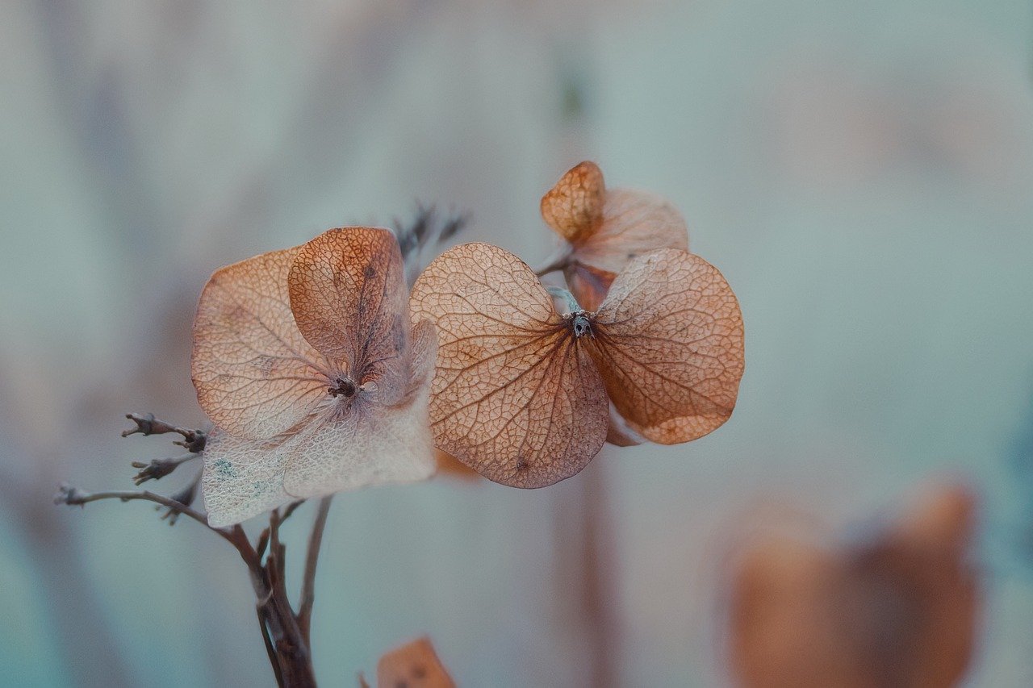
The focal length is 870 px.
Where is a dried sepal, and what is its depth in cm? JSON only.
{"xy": [343, 380], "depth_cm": 8.9}
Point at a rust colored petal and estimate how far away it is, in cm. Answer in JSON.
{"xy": [508, 370], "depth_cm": 8.6}
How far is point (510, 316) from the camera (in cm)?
8.5
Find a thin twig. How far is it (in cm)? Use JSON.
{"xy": [144, 495], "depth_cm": 8.1}
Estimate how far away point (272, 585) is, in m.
0.084
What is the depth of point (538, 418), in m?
0.086
